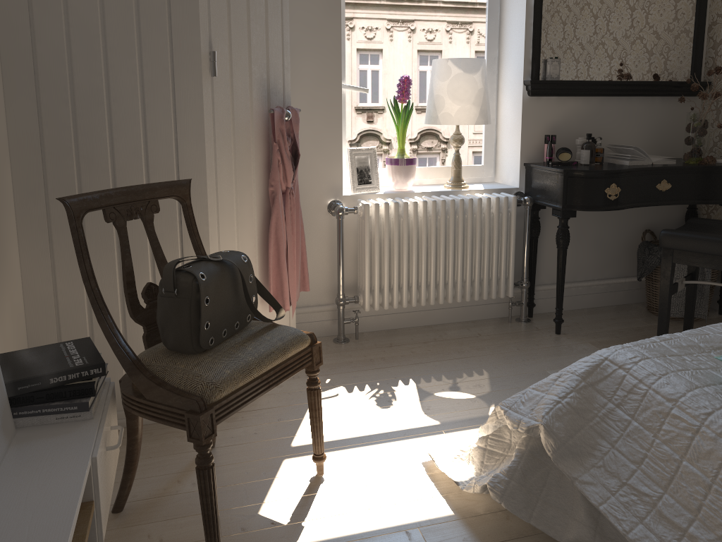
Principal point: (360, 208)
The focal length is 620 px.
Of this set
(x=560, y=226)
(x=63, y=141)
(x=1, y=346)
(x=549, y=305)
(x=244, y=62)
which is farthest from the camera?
(x=549, y=305)

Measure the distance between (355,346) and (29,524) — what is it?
1980 millimetres

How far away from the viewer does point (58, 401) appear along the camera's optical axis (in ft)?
4.44

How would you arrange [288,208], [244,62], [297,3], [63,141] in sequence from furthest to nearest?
[297,3] > [288,208] > [244,62] > [63,141]

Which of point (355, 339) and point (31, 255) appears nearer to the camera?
point (31, 255)

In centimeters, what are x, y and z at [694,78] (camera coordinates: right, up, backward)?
(184, 71, -343)

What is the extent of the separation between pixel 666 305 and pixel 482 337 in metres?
0.83

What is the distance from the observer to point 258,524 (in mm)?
1694

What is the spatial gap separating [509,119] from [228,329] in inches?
83.8

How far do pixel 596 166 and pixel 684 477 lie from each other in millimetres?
1955

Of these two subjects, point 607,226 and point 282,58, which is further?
point 607,226

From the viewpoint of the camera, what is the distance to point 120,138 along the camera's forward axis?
2.07 metres

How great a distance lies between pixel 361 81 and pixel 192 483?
6.69ft

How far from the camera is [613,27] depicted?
128 inches

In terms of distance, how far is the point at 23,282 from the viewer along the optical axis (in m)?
2.06

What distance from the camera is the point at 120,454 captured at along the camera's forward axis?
2036 millimetres

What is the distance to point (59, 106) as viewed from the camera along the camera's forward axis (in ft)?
6.57

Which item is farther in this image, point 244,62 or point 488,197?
point 488,197

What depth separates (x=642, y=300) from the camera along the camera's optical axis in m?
3.57

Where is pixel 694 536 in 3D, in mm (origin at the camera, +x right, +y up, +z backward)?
(650, -638, -1212)

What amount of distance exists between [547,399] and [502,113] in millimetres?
2063

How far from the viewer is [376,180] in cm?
310

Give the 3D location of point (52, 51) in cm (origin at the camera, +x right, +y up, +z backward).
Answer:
(-98, 50, -197)
